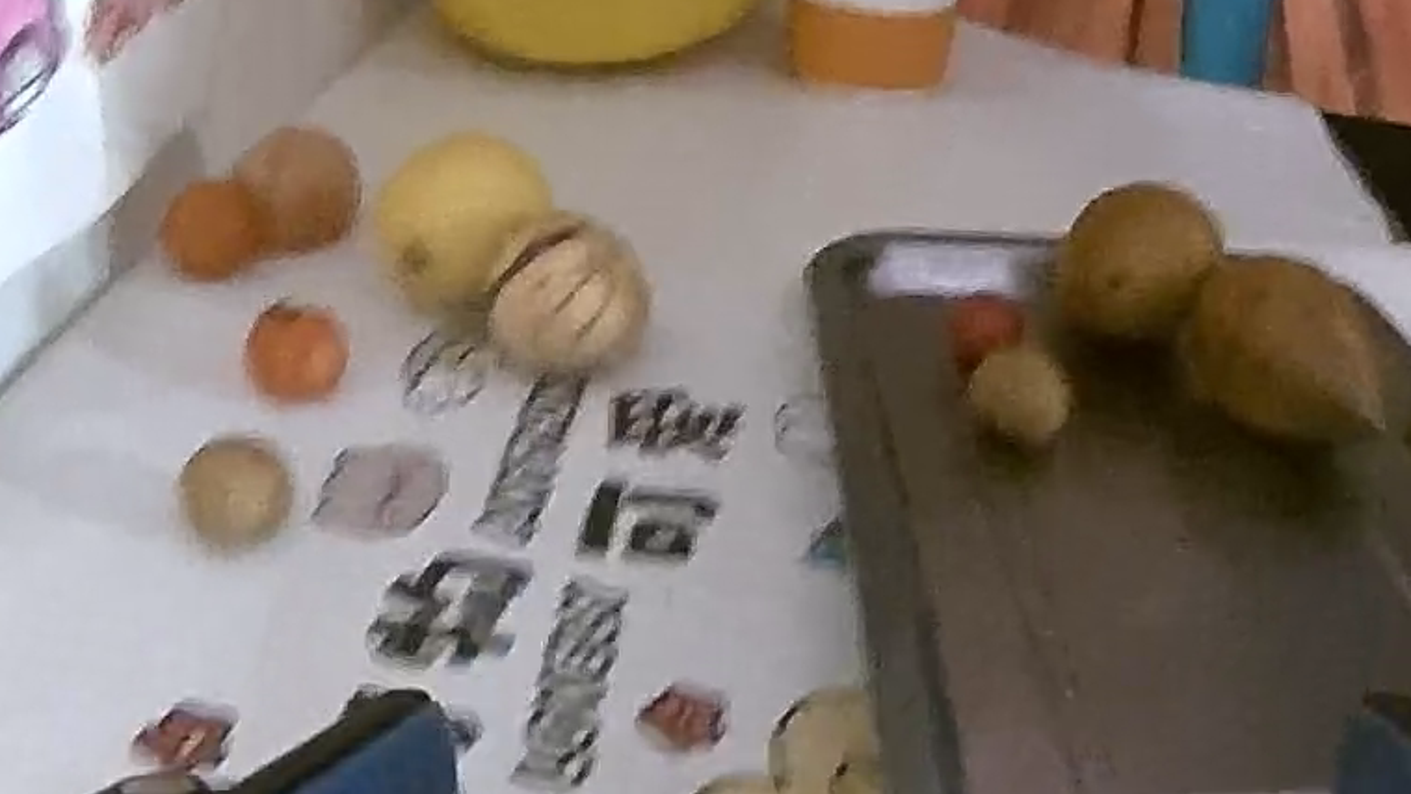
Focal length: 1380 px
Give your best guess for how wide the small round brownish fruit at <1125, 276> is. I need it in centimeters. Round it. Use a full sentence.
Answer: The span of the small round brownish fruit at <1125, 276> from edge to edge is 5 cm.
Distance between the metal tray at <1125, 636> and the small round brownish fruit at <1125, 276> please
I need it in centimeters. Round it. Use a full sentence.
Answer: From the metal tray at <1125, 636> to the small round brownish fruit at <1125, 276> it is 14 cm.
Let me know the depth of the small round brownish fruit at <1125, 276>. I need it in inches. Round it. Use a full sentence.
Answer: The distance from the camera to the small round brownish fruit at <1125, 276> is 17 in.
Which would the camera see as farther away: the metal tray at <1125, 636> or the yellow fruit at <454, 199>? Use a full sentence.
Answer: Between the metal tray at <1125, 636> and the yellow fruit at <454, 199>, the one lying at greater depth is the yellow fruit.
